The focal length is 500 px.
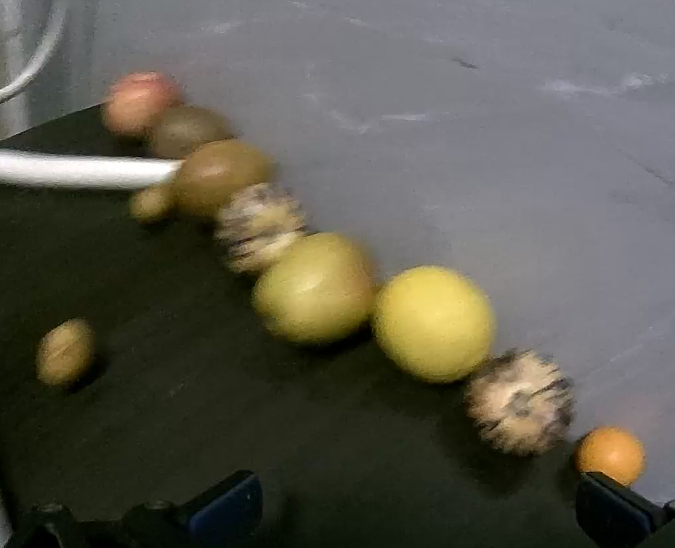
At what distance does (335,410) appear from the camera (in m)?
0.232

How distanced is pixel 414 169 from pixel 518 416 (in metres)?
0.136

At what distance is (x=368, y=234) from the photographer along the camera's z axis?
0.989ft

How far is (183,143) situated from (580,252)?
0.892ft

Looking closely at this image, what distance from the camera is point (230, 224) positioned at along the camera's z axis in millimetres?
259

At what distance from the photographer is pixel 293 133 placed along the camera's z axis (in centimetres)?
31.8

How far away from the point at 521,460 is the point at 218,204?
22.3cm

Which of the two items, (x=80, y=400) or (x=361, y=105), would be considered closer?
(x=80, y=400)

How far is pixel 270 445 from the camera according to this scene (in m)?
0.213

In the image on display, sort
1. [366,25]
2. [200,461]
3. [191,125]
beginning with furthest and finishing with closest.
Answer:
[191,125]
[366,25]
[200,461]

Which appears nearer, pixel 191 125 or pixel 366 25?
pixel 366 25

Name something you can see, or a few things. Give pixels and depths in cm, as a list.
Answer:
- green-yellow fruit [313, 288]: 22.9 cm
- small brown fruit [66, 353]: 20.7 cm
- pinkish fruit [139, 102]: 36.8 cm
- striped ball [260, 226]: 25.8 cm
- small orange [611, 456]: 19.6 cm
- yellow fruit [433, 323]: 22.2 cm

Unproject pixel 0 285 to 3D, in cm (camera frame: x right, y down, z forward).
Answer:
(-21.6, -0.3, 26.1)

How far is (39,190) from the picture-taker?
1.087 ft

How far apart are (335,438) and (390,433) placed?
0.027m

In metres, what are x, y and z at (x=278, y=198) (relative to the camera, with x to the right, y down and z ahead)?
(-0.032, -0.041, 0.265)

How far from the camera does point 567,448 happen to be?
9.04 inches

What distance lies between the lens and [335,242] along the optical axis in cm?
24.3
